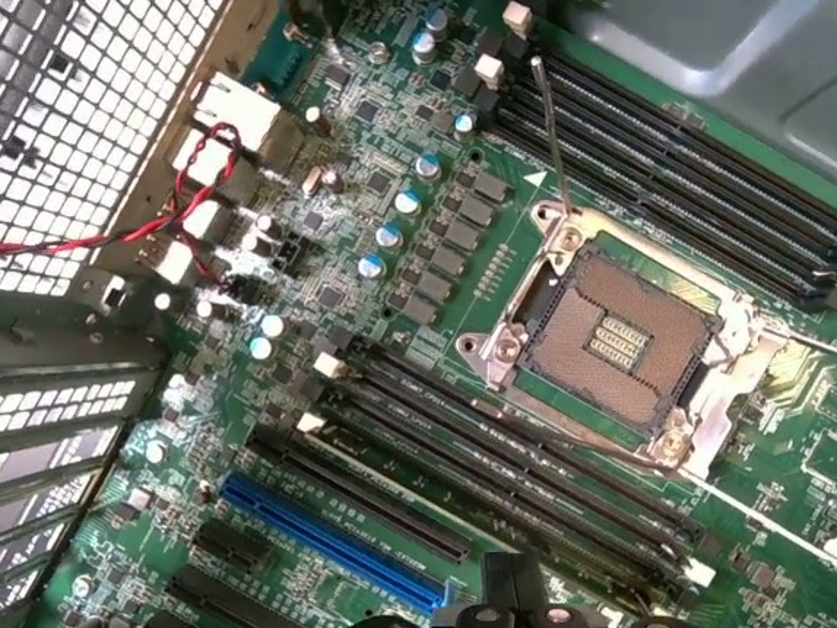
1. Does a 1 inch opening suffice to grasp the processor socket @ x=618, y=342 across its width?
No.
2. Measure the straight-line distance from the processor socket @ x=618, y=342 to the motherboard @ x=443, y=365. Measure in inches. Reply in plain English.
About 2.6 inches, straight-line.
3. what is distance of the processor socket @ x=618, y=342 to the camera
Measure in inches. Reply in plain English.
Maybe 8.4 inches.
